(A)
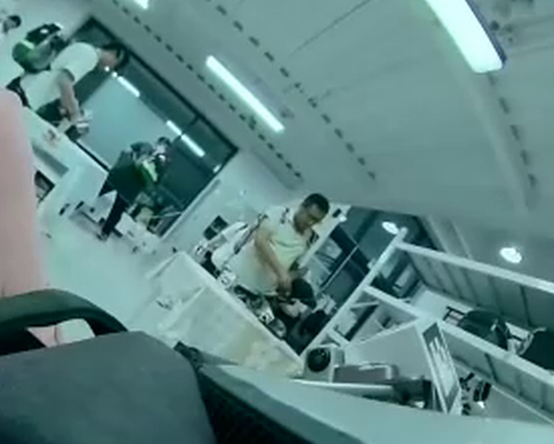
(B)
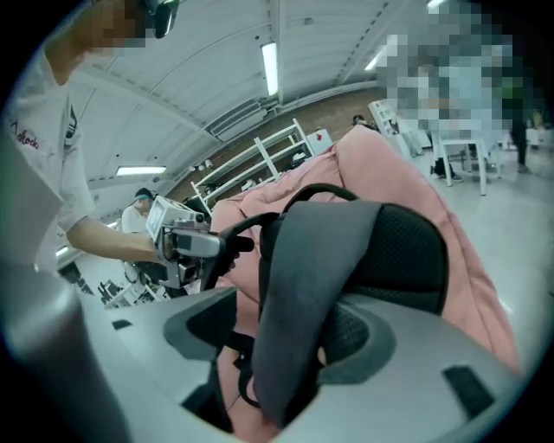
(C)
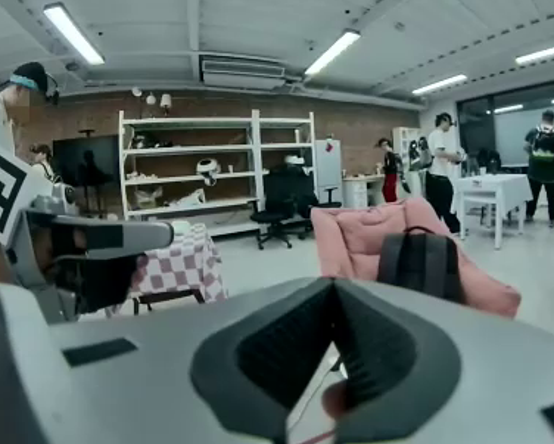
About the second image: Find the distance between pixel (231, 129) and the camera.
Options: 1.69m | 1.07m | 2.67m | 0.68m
2.67m

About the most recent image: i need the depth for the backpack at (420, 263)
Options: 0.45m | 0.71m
0.71m

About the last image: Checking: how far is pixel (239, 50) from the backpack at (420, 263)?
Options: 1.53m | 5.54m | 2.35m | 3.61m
3.61m

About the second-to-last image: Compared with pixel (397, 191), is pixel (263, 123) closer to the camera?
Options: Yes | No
No

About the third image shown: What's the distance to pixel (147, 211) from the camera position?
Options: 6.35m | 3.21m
3.21m

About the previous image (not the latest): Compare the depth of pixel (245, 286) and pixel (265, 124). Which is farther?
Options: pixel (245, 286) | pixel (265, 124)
pixel (265, 124)

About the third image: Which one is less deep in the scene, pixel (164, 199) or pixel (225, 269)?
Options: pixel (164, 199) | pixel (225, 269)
pixel (225, 269)

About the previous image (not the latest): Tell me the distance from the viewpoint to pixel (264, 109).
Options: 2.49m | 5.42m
2.49m

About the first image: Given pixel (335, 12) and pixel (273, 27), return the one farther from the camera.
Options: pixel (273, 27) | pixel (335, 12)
pixel (273, 27)

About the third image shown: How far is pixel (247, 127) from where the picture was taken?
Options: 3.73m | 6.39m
3.73m

